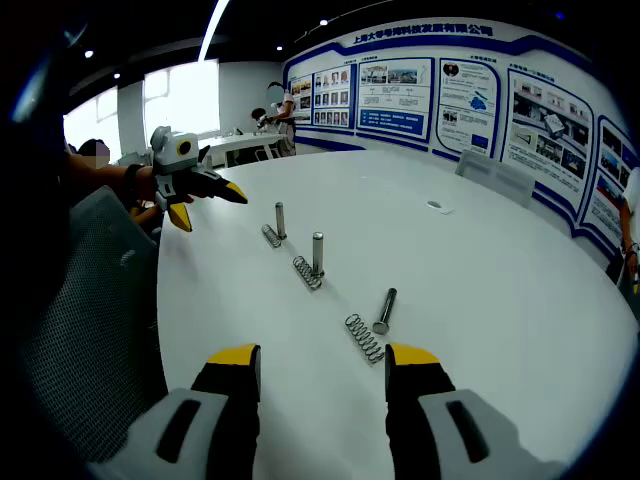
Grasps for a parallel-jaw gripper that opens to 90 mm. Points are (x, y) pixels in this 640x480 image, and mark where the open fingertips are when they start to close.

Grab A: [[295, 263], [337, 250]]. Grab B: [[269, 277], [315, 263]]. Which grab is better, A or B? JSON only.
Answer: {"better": "A", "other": "finger_hits_object"}

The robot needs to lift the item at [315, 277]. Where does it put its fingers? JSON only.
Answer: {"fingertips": [[305, 256], [325, 251]]}

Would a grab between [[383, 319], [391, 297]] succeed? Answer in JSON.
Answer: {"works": false, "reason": "too_narrow"}

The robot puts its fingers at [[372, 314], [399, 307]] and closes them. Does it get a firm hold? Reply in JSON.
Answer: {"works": false, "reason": "slips"}

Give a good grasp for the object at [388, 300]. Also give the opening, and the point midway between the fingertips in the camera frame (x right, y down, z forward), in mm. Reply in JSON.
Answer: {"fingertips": [[372, 305], [400, 316]], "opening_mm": 33, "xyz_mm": [67, 69, 213]}

